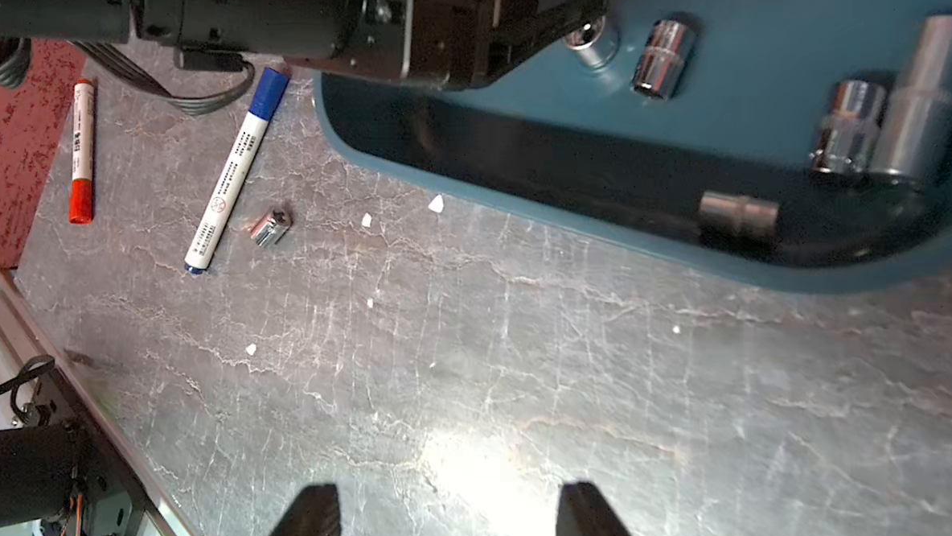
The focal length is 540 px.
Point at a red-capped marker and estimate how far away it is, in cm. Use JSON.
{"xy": [81, 203], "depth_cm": 50.8}
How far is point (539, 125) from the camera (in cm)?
25.5
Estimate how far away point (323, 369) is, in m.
0.308
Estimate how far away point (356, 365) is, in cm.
29.5
